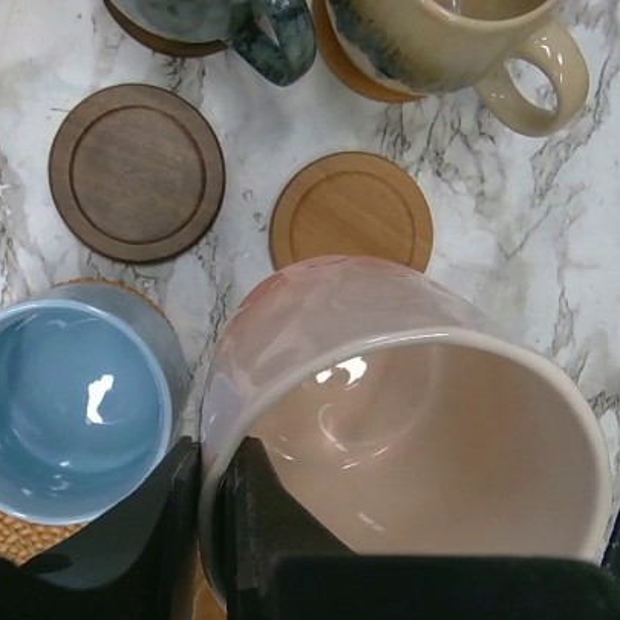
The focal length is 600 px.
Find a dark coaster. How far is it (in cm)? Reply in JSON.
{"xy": [137, 159], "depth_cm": 30.6}
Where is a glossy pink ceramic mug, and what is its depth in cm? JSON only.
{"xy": [426, 435], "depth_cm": 18.3}
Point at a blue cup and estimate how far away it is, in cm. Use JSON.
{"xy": [65, 389], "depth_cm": 31.3}
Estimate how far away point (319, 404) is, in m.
0.188
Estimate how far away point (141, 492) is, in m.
0.103
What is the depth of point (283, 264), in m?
0.320
